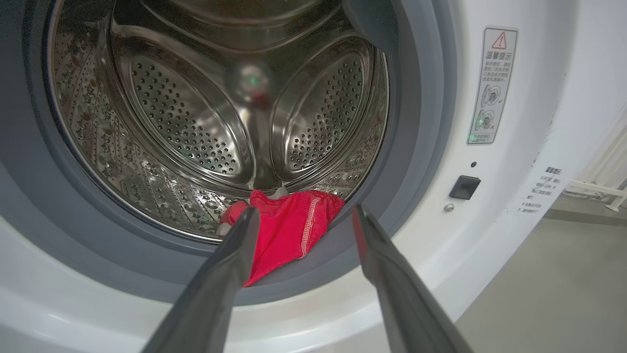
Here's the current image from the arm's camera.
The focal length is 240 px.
Point to the red garment, then give the depth in millimeters.
(x=287, y=231), 243 mm
Locate the black latch socket and estimate the distance from the camera (millimeters).
(x=465, y=188), 203 mm
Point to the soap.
I can't spot any soap.
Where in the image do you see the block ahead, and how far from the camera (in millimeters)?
I'd need a view that shows the block ahead, and this one doesn't.
